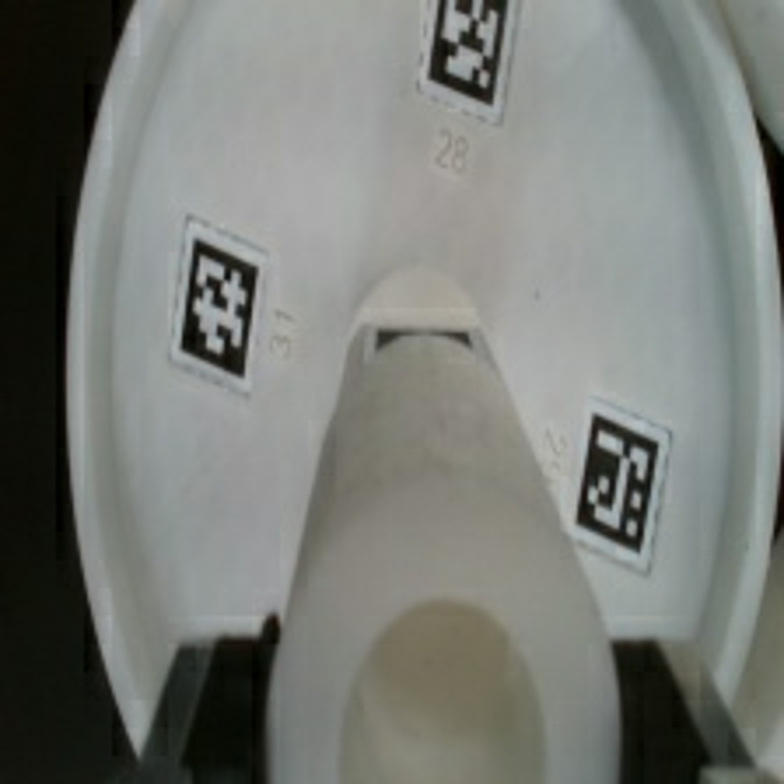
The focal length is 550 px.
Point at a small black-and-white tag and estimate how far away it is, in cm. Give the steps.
Pixel: (624, 456)
Edge pixels: (581, 479), (660, 492)
Apparent size = sqrt((660 - 581)**2 + (492 - 479)**2) = 80 px
Real size ~ 2.3 cm
Depth = focal length * real size / apparent size = 550 * 2.3 / 80 = 15.8 cm
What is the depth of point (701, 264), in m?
0.161
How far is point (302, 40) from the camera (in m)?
0.164
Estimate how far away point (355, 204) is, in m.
0.166
